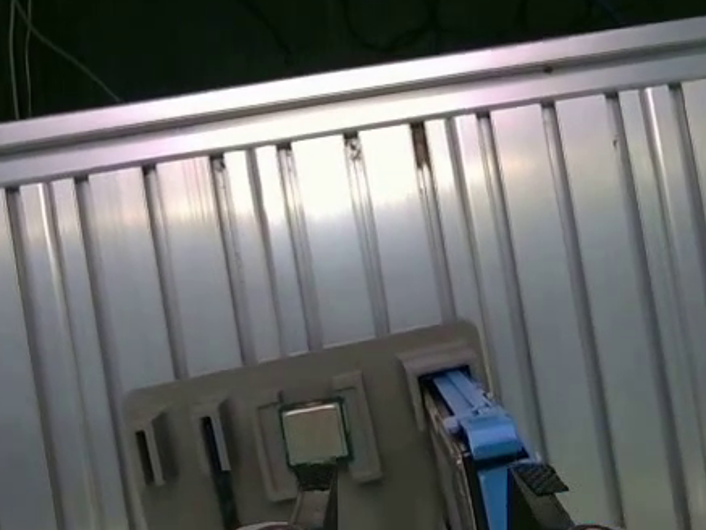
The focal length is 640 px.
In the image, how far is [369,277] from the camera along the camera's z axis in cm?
38.0

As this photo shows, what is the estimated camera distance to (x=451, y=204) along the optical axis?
1.241 ft

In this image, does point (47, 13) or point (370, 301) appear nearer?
point (370, 301)

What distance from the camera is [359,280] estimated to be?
1.243 ft

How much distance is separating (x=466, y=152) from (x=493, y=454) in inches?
8.30

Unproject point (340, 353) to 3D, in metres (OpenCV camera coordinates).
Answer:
(-0.007, 0.050, 0.370)

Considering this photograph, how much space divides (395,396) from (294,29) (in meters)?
0.995

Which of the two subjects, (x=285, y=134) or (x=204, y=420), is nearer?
(x=204, y=420)

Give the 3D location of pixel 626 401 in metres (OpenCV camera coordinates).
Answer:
(0.163, 0.082, 0.378)

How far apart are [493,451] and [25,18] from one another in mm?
1311

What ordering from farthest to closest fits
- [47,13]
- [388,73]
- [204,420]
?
[47,13], [388,73], [204,420]

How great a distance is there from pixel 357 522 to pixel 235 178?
0.691 ft

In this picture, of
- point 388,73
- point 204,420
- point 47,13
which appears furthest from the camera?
point 47,13

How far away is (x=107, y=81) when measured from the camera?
1210 mm

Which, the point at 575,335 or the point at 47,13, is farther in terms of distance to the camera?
the point at 47,13

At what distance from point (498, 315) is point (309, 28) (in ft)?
3.189

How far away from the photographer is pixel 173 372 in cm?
37.9

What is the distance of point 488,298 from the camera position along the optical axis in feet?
1.238

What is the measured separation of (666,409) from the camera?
378 millimetres

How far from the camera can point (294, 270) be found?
37.9 centimetres

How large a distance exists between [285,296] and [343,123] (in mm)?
108

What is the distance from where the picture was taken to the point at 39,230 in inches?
14.97

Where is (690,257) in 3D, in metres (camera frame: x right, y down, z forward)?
(0.205, -0.004, 0.378)
